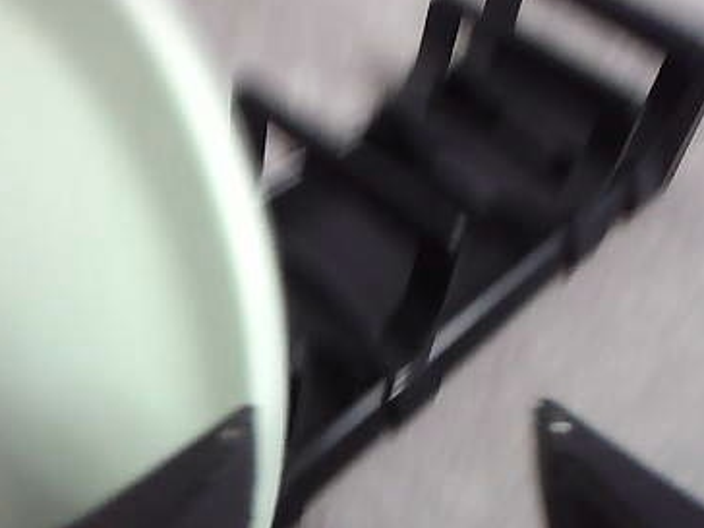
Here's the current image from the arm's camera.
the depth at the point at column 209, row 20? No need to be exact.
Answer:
19 in
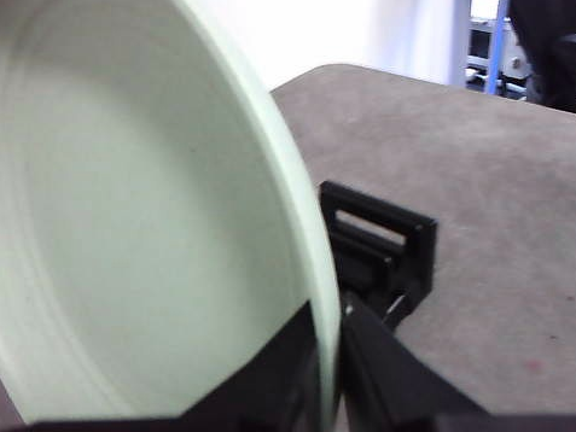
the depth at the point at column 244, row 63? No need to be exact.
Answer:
4 in
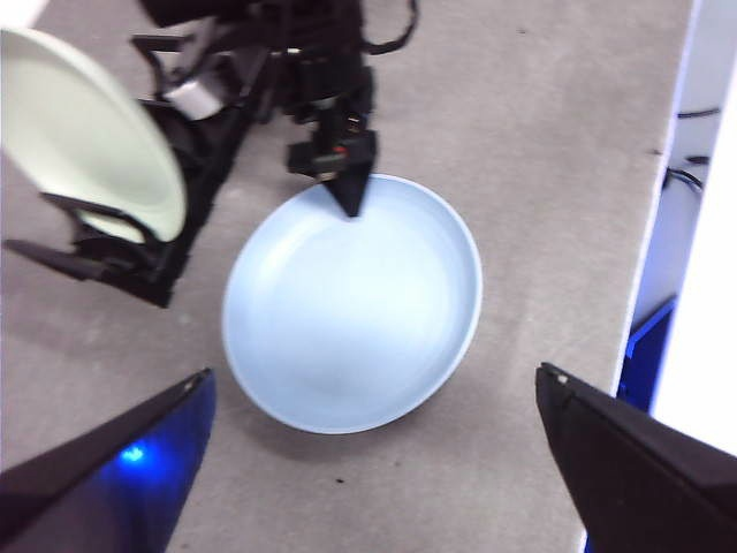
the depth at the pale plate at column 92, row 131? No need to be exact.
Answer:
17 in
